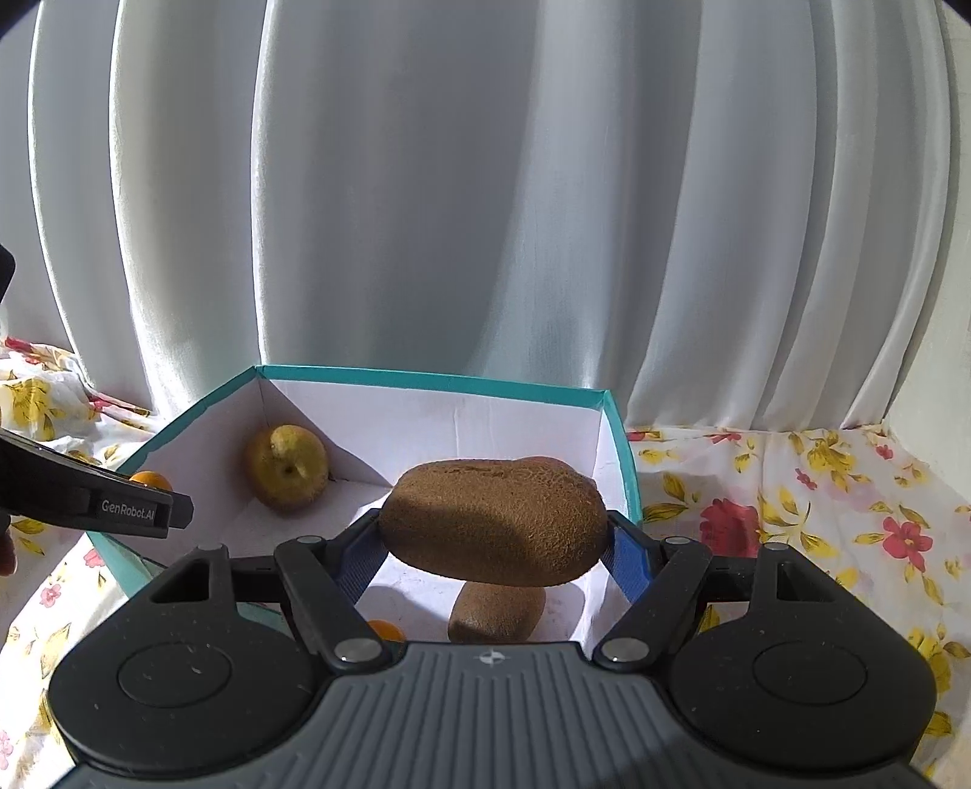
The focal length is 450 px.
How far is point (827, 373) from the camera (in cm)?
40.4
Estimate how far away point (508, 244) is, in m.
0.348
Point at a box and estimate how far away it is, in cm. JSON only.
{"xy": [382, 423], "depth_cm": 33.9}
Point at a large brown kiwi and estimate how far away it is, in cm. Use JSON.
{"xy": [527, 521], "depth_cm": 11.4}
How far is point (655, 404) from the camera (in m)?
0.424
